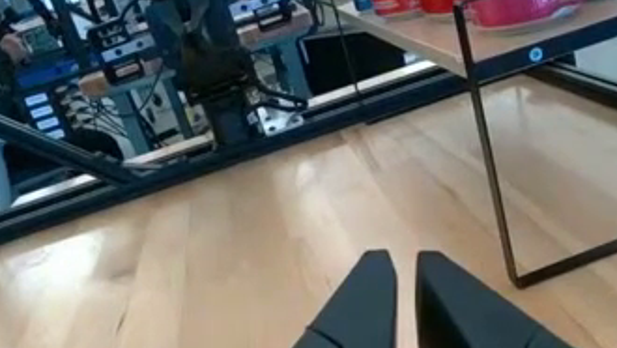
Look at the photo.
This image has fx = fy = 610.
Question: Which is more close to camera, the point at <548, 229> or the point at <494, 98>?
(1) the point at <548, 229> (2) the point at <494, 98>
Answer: 1

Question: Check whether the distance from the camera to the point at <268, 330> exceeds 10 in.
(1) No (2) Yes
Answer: 2

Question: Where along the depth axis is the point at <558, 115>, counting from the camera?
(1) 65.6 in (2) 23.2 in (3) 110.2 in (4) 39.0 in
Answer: 2

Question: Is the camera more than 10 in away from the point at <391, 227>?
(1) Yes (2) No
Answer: 1

